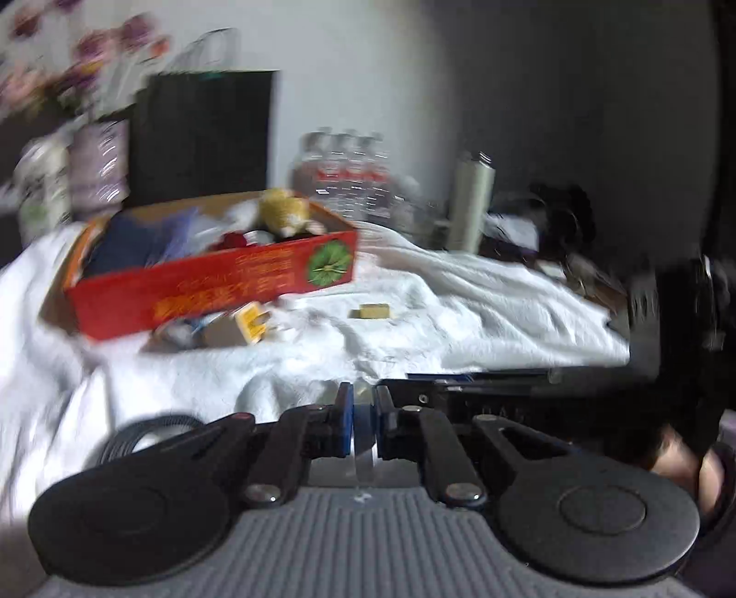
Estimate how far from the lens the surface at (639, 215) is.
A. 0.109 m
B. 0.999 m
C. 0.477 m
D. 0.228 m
B
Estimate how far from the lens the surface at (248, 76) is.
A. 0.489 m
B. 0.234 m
A
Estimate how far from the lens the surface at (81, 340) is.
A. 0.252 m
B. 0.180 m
A
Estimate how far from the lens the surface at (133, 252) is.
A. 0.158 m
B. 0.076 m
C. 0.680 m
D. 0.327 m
D
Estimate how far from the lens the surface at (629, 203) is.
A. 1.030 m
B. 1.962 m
A
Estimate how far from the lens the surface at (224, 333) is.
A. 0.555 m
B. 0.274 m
B
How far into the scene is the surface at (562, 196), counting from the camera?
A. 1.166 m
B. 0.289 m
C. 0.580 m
A
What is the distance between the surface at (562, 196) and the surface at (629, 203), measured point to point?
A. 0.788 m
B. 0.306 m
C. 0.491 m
B
